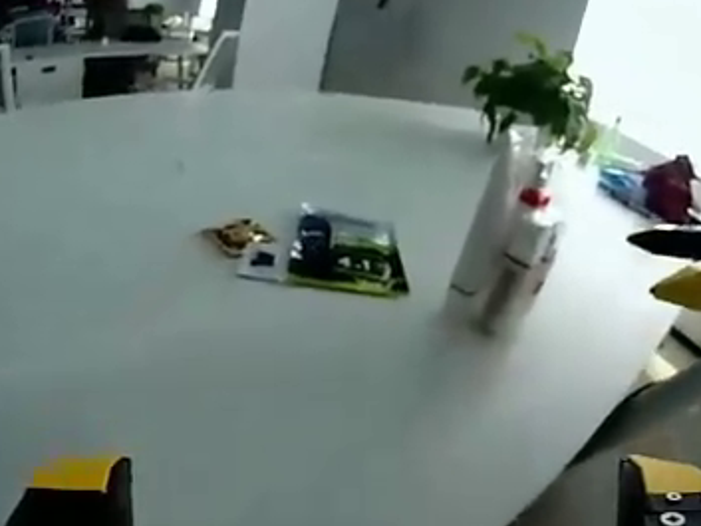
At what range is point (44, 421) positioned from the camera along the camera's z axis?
0.683ft

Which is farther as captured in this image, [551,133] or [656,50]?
[656,50]

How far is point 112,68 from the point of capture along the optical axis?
9.307 feet

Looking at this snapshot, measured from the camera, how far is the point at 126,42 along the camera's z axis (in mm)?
2320

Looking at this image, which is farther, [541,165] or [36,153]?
[36,153]

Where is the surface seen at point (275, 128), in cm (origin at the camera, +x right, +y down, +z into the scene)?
(-15.9, -28.1, 83.8)

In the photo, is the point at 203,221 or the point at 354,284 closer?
the point at 354,284

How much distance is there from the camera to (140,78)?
10.979 ft

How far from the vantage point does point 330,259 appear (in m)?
0.436

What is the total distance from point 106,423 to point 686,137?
268.5 centimetres

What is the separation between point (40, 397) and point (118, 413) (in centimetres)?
6.4

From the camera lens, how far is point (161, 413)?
0.796 feet

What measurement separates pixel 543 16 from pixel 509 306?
2.717 meters

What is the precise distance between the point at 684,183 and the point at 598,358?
101.4 cm

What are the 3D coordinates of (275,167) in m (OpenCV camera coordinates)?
(-0.118, -0.148, 0.638)

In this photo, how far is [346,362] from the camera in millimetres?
318

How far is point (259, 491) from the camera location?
8.38 inches

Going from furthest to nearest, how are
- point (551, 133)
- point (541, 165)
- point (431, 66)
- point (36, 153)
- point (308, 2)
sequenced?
1. point (431, 66)
2. point (308, 2)
3. point (551, 133)
4. point (36, 153)
5. point (541, 165)

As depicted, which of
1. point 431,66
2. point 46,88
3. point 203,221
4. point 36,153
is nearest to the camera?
point 203,221

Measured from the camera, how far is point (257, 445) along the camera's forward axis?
0.786 ft

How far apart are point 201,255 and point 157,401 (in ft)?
0.602

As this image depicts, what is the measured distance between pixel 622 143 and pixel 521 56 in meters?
0.898

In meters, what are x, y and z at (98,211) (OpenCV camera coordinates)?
(-0.303, -0.063, 0.437)
